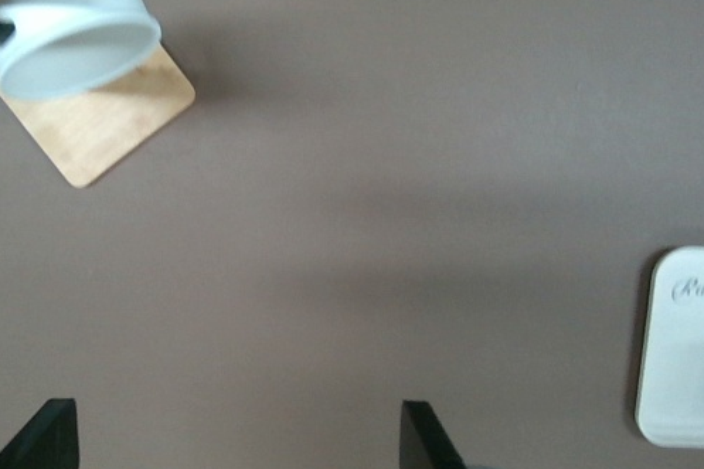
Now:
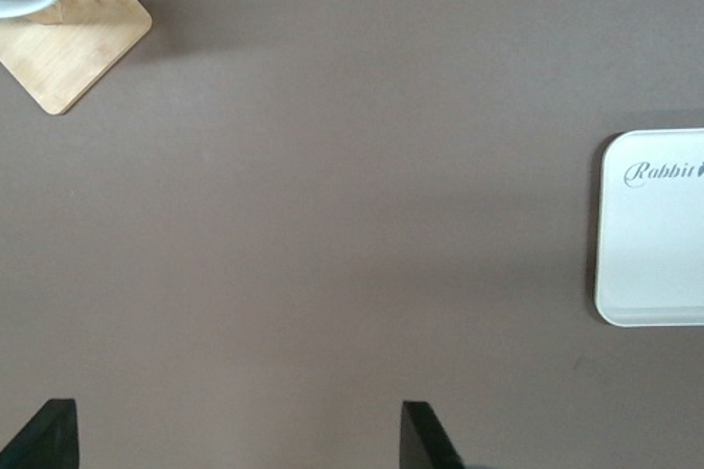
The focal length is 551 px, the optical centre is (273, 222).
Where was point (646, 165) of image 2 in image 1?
[694, 280]
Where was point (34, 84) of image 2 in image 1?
[59, 152]
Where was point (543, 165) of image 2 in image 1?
[592, 274]
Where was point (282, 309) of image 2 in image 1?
[311, 408]
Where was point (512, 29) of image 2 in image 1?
[571, 134]
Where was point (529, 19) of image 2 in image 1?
[588, 125]
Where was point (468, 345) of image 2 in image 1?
[503, 454]
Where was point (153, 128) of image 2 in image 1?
[187, 208]
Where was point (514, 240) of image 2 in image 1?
[558, 349]
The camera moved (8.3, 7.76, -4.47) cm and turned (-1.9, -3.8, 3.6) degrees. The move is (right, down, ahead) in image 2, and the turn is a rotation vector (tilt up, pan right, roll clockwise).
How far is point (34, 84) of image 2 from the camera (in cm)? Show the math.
In image 1: (59, 152)
Lens distortion: small
Corrected for the turn = (59, 152) rotated by (1.9, 3.8, -3.6) degrees = (95, 147)
Disparity in y = 147 − 84 = 63 px
Pixels from centre = 147 − 222 = -75 px
Depth = (focal length × move down − pixels from centre × move ahead) ÷ disparity = (551 × 7.76 − (-75) × (-4.47)) ÷ 63 = (4275.76 − 335.25) ÷ 63 = 3940.51 ÷ 63 = 62.5 cm
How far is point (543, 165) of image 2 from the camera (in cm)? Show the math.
In image 1: (592, 274)
Lens distortion: small
Corrected for the turn = (592, 274) rotated by (1.9, 3.8, -3.6) degrees = (644, 235)
Disparity in x = 644 − 543 = 101 px
Pixels from centre = 644 − 273 = 371 px
Depth = (focal length × move right − pixels from centre × move ahead) ÷ disparity = (551 × 8.3 − 371 × (-4.47)) ÷ 101 = (4573.3 − (-1658.37)) ÷ 101 = 6231.67 ÷ 101 = 61.7 cm
